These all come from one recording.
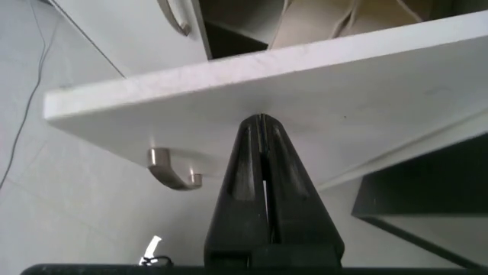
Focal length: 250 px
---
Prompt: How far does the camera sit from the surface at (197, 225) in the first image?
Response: 29.9 inches.

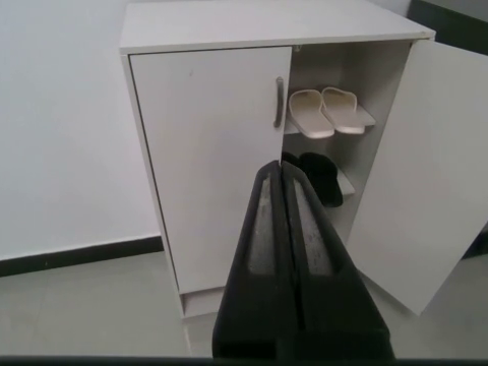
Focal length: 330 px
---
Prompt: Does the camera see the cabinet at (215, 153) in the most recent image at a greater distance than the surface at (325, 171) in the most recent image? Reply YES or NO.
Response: NO.

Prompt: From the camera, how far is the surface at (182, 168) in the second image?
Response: 21.0 inches.

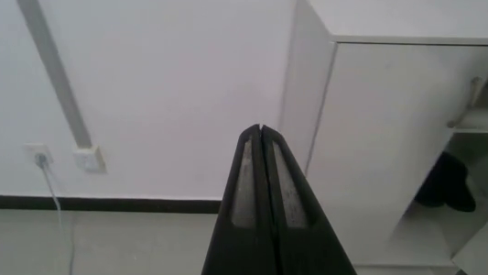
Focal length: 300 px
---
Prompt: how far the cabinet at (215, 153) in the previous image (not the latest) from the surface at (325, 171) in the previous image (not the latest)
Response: 14.0 inches.

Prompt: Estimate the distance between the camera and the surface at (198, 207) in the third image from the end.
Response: 30.4 inches.

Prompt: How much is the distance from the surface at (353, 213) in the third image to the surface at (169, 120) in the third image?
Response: 18.4 inches.

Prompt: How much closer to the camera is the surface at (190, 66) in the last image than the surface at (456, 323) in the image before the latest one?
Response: 8.7 inches.

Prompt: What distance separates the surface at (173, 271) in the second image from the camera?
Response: 27.5 inches.

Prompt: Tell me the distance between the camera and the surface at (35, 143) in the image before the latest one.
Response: 28.5 inches.

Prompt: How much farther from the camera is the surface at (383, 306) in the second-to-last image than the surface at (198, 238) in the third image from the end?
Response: 5.5 inches.

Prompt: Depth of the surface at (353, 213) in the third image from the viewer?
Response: 23.1 inches.

